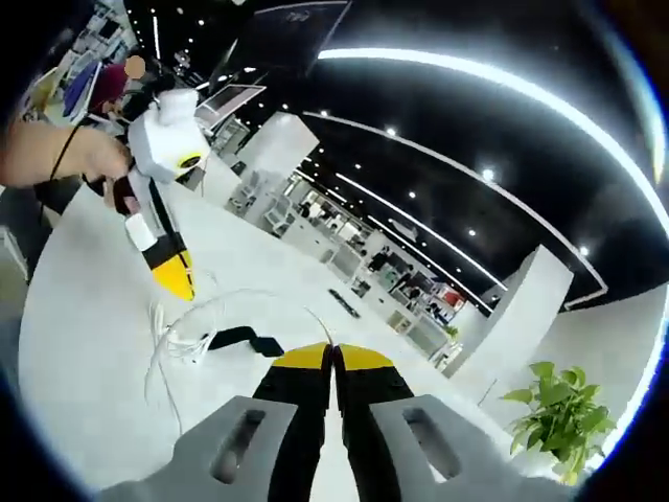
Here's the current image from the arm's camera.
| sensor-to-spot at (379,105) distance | 2.64 m. |
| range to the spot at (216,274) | 0.34 m. |
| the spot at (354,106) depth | 3.01 m. |
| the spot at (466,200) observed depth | 3.02 m. |
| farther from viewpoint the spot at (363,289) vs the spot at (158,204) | The spot at (363,289). |
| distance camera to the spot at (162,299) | 0.19 m. |
